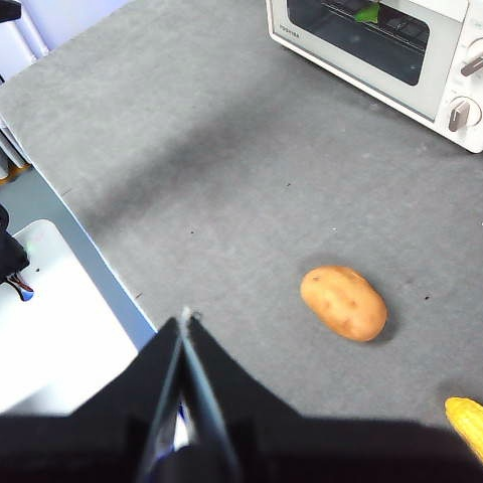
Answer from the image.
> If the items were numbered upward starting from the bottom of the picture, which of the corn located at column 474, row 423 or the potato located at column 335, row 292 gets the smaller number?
the corn
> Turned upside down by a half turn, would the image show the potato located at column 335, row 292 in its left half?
yes
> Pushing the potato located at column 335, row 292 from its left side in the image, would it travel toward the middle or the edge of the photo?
the edge
